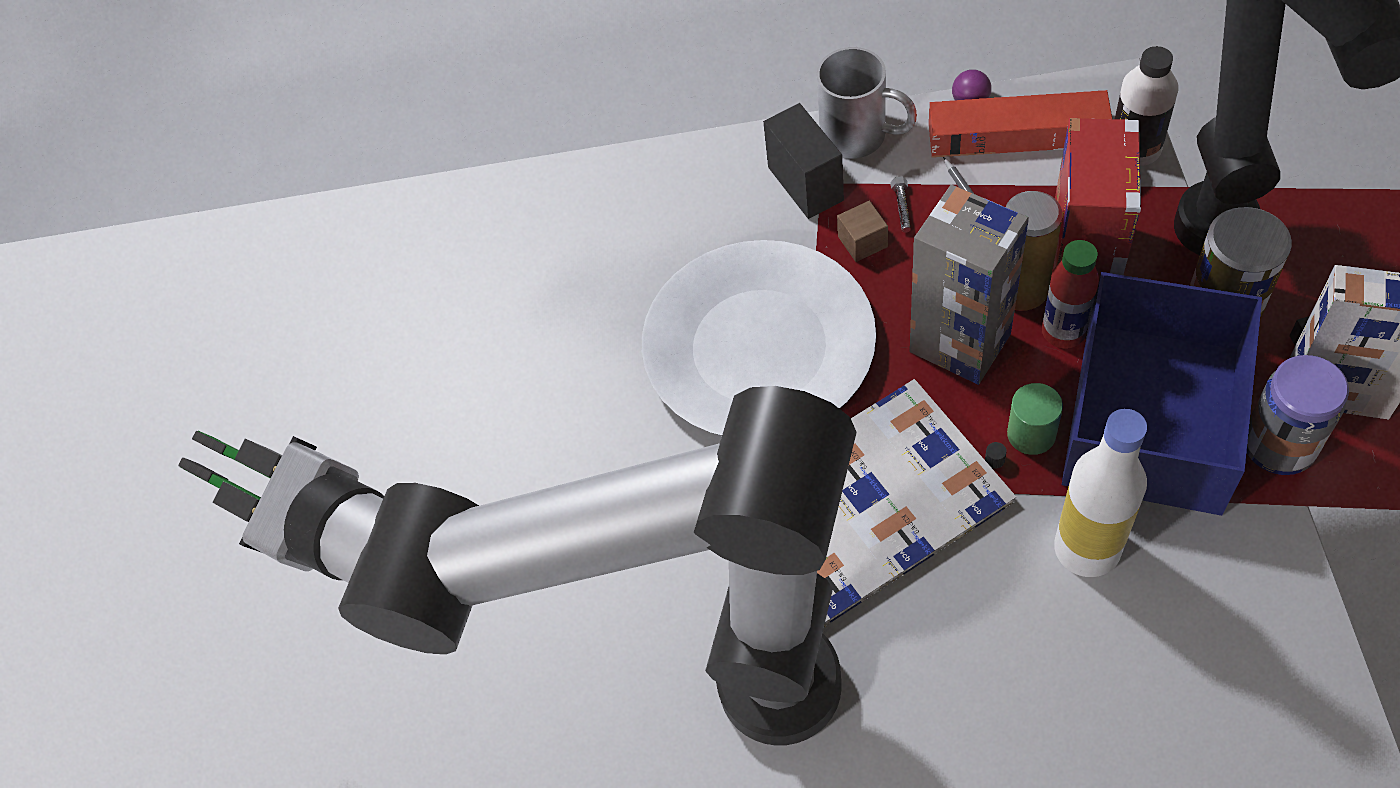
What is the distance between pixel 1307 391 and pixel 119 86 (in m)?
2.46

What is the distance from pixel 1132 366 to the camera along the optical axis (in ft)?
4.46

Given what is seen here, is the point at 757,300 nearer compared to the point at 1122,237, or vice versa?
the point at 1122,237

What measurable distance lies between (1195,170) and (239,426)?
1.75 meters

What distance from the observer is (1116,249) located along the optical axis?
131.9 centimetres

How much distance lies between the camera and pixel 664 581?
1.30m

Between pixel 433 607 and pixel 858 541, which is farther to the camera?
pixel 858 541

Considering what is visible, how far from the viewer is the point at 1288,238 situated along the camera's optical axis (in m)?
1.29

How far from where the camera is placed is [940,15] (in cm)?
271.5

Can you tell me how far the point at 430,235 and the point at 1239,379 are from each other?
84.9 centimetres

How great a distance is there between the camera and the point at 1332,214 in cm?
142.5

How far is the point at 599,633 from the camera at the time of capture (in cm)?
128.7

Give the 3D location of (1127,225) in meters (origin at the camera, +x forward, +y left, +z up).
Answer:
(1.286, -0.393, 0.155)

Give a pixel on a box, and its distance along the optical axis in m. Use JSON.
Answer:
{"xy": [1100, 189], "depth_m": 1.276}

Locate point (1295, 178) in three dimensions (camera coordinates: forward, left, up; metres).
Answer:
(2.435, -1.037, 0.375)

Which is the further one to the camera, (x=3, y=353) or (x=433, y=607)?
(x=3, y=353)

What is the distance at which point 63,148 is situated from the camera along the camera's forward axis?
2.79 m

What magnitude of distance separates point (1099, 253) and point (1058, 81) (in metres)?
0.31
